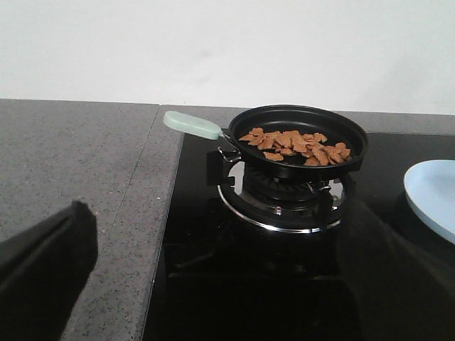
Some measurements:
Question: Which lateral side of the pale-green handle, as seen in the photo, are the fingertips on?
Answer: Right.

Question: Which way do you shift the gripper sideways to widen the gap between it and the black frying pan seen at (308, 120)?
Answer: Left.

Question: Would the fingertips go beyond being level with the black frying pan seen at (308, 120) if the gripper moved 90 centimeters the way it points?
Answer: Yep.

